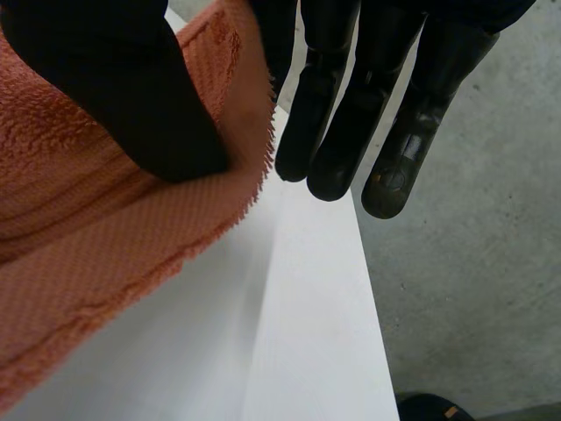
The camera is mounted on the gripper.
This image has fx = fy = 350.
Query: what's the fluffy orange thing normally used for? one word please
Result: drying
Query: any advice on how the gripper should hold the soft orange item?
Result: pinch it firmly by the edge so the soft fabric doesn't slip out.
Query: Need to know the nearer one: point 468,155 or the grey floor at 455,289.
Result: Point 468,155
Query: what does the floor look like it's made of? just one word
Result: concrete
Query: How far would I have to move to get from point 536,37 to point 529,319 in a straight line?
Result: 63.2 cm
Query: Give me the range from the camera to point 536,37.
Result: 52.7 cm
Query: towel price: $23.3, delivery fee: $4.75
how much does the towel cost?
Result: it costs $23.3
